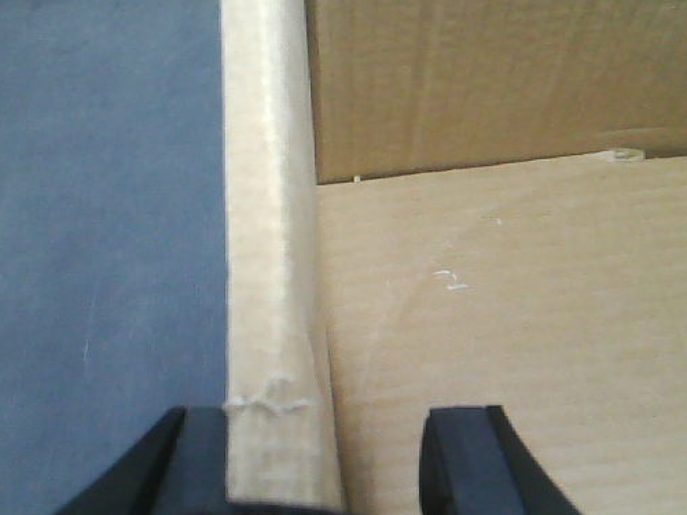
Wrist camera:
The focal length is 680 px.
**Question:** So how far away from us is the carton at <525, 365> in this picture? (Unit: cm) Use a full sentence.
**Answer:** Seen from the camera, the carton at <525, 365> lies at a depth of 29 centimeters.

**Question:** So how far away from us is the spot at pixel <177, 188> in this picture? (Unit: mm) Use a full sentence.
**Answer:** The distance from the camera to the spot at pixel <177, 188> is 584 millimeters.

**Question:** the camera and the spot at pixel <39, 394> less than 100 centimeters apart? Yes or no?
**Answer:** Yes.

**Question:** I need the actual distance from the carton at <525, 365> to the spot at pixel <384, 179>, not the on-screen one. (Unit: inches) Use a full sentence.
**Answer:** A straight line from the carton at <525, 365> to the spot at pixel <384, 179> would be 4 inches long.

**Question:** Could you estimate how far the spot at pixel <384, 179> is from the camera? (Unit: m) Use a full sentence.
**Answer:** Seen from the camera, the spot at pixel <384, 179> lies at a depth of 0.33 meters.

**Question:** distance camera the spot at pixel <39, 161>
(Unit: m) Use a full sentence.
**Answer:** Relative to the camera, the spot at pixel <39, 161> sits at a depth of 0.62 meters.

